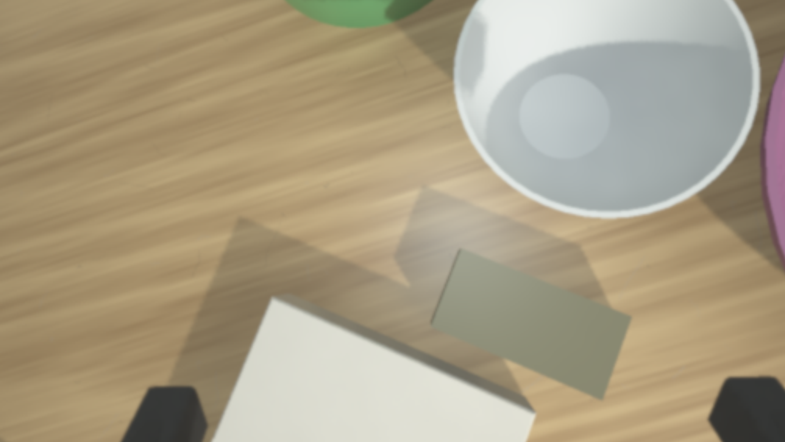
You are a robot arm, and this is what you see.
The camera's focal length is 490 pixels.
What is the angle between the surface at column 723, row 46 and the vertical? 24 deg
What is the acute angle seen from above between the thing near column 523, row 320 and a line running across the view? 22 deg
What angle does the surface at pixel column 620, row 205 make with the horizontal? 64 deg
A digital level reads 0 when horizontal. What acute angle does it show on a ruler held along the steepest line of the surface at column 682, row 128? 60 deg
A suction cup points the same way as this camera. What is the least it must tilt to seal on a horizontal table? 7 deg
